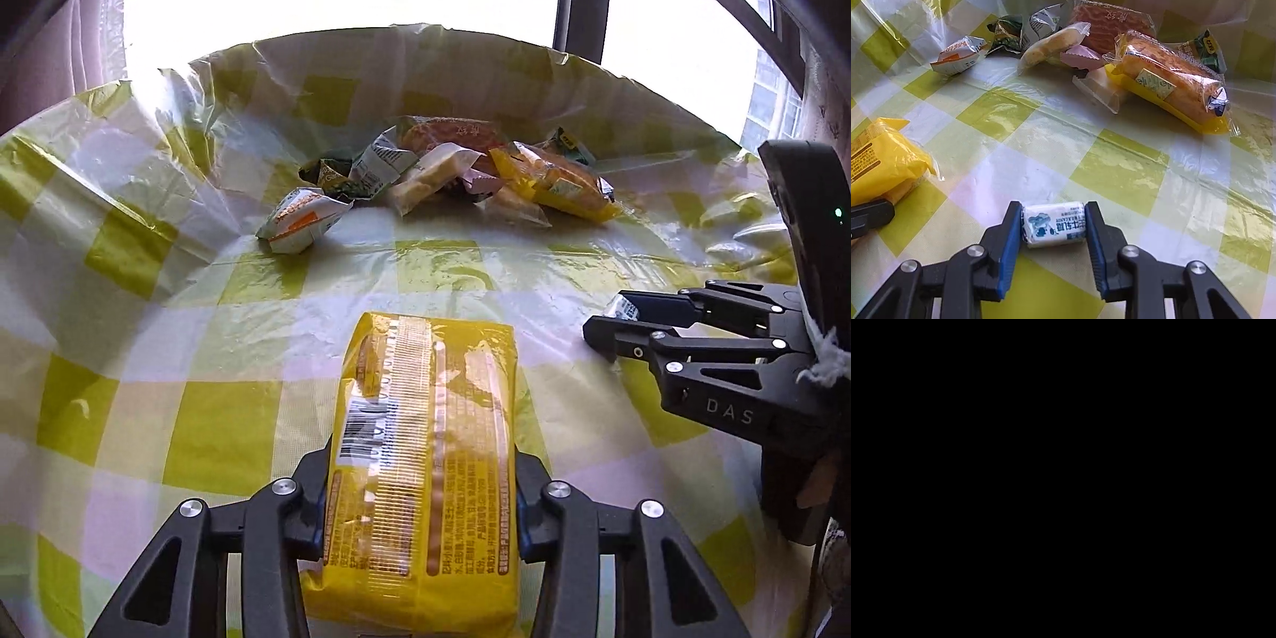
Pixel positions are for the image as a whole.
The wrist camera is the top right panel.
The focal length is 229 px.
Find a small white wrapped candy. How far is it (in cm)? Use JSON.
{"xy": [1054, 222], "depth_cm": 10.9}
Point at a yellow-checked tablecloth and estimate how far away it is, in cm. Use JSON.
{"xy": [1117, 165], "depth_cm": 14.9}
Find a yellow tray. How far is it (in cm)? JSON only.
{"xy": [1169, 80], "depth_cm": 15.1}
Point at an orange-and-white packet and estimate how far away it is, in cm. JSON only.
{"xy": [958, 54], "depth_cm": 21.0}
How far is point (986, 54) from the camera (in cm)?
25.6
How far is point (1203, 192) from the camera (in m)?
0.133
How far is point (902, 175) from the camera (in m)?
0.112
